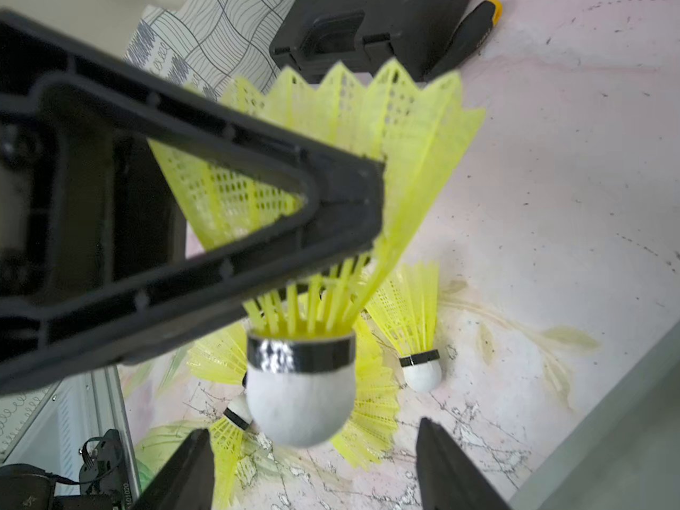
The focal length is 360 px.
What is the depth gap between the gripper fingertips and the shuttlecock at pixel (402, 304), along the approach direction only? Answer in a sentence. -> The axial distance from the jaws to the shuttlecock at pixel (402, 304) is 137 mm.
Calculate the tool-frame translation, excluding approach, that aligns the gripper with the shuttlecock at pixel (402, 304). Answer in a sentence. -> The gripper should go 60 mm to the right and 55 mm down.
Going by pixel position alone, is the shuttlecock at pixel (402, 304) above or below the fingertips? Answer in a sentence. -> In the shot, the shuttlecock at pixel (402, 304) is above the fingertips.
